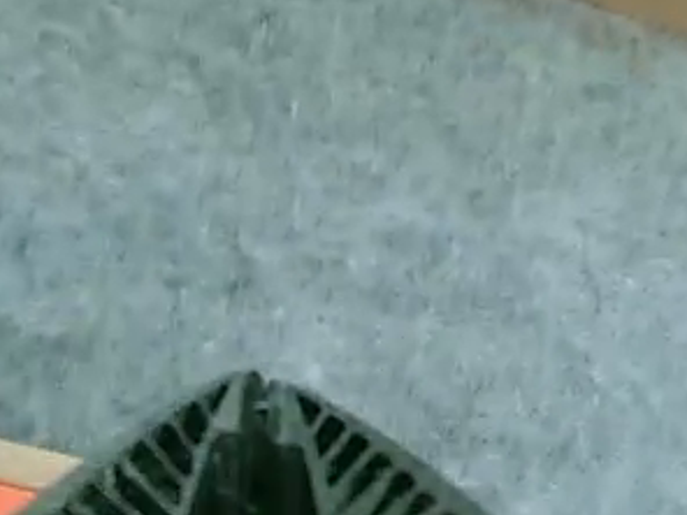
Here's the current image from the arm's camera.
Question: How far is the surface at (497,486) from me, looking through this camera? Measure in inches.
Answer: 10.8 inches.

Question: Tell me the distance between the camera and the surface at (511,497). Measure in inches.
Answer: 10.8 inches.

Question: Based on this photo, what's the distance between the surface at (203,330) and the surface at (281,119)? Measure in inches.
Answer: 3.0 inches.

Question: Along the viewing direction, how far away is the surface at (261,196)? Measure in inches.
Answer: 11.9 inches.

